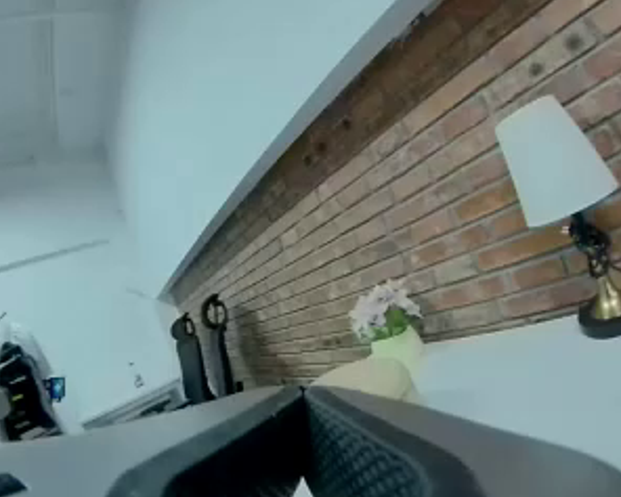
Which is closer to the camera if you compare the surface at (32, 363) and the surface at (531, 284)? surface at (531, 284)
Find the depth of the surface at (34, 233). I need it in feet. 7.3
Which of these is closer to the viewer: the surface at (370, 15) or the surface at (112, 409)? surface at (370, 15)
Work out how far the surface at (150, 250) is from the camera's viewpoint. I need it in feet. 7.5
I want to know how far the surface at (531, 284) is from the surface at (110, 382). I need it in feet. 9.4
